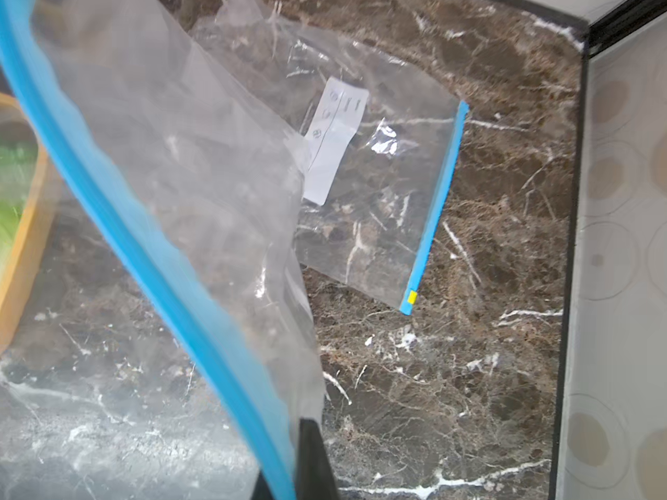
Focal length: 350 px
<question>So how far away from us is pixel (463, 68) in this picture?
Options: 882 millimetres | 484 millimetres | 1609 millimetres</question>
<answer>484 millimetres</answer>
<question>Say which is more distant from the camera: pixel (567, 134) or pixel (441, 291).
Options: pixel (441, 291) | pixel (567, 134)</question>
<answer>pixel (567, 134)</answer>
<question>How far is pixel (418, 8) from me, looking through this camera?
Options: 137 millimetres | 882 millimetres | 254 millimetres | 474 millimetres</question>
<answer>474 millimetres</answer>
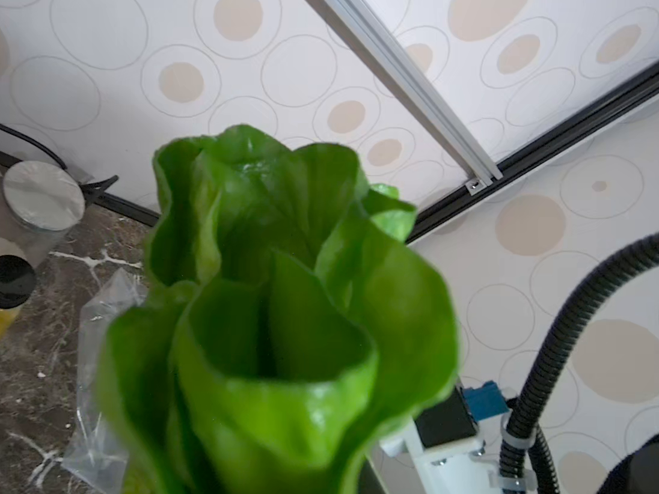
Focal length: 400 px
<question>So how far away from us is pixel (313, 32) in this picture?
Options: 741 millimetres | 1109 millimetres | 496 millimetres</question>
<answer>496 millimetres</answer>
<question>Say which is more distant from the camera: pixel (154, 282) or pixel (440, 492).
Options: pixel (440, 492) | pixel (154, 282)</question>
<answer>pixel (440, 492)</answer>
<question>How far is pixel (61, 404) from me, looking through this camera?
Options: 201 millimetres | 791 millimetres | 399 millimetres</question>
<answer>399 millimetres</answer>
